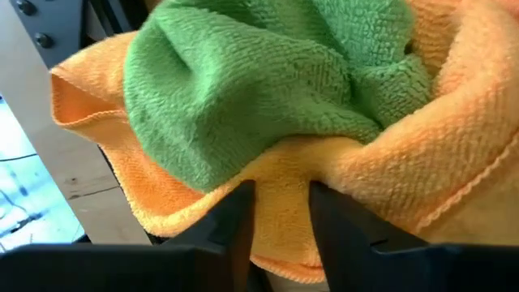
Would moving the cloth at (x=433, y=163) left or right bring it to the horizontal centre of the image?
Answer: Left.
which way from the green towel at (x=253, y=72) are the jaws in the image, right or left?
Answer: Right.
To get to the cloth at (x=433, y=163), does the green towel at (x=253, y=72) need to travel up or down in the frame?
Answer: Down.
